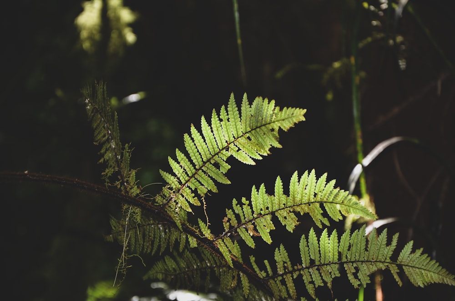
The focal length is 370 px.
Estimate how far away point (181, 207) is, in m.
0.33
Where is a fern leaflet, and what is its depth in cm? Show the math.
Pixel: (288, 207)
Opposite edges: (224, 220), (354, 197)
Apparent size = sqrt((354 - 224)^2 + (220 - 197)^2) = 132 px
Actual size: about 11.5 cm
Depth = focal length * actual size / apparent size = 370 * 11.5 / 132 = 32.2 cm
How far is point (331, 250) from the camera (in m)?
0.32
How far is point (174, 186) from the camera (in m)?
0.33
